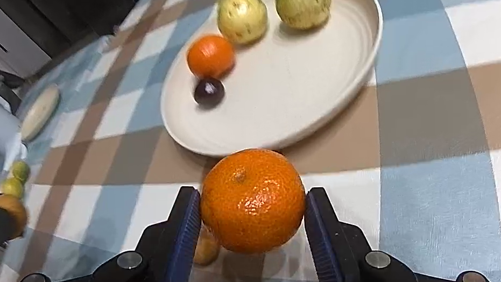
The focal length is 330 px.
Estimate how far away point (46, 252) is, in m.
0.312
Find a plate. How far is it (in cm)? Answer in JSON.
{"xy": [291, 82], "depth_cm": 26.9}
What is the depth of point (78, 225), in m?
0.307
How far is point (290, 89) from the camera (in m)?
0.265
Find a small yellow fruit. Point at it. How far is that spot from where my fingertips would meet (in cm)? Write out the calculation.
Where the fingertips would meet: pixel (254, 208), depth ≈ 12.9 cm
Small yellow fruit: pixel (243, 21), depth ≈ 30.0 cm
Ahead = object depth − fingertip depth = 30.0 − 12.9 = 17.1 cm
Right of the fingertips ≈ -0.9 cm
Down from the fingertips ≈ -12.6 cm
Straight-line distance = √(ahead² + right² + down²) = √(17.1² + (-0.9)² + (-12.6)²) = 21.3 cm
